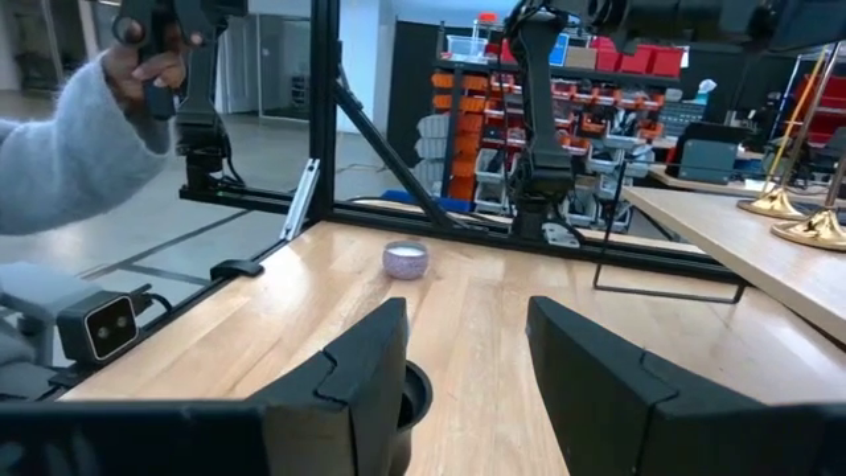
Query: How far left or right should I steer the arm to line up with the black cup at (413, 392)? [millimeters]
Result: 14 mm left
